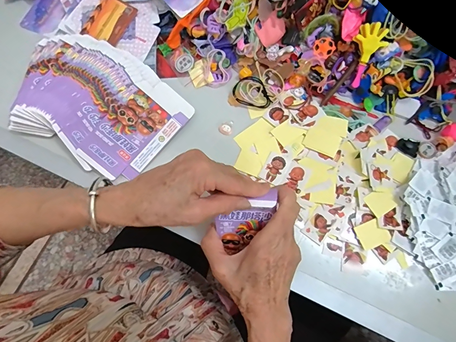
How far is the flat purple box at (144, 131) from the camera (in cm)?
40.0
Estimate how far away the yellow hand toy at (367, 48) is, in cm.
40.8
